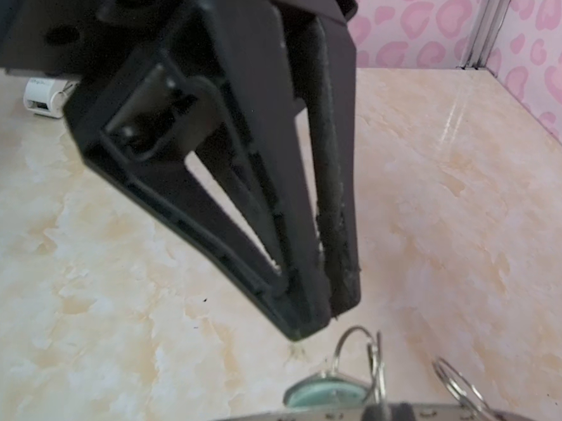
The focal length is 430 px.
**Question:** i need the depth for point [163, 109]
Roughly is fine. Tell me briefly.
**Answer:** Point [163, 109] sits 12 cm from the camera.

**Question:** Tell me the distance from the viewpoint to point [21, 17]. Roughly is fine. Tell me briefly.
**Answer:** Along the camera's viewing axis, point [21, 17] is 11 cm out.

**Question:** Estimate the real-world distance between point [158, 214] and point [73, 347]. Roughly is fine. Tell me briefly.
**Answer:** Point [73, 347] lies at a distance from point [158, 214] of about 25 cm.

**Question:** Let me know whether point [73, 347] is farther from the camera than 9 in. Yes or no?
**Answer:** Yes.

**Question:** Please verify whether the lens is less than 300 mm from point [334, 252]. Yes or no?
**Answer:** Yes.

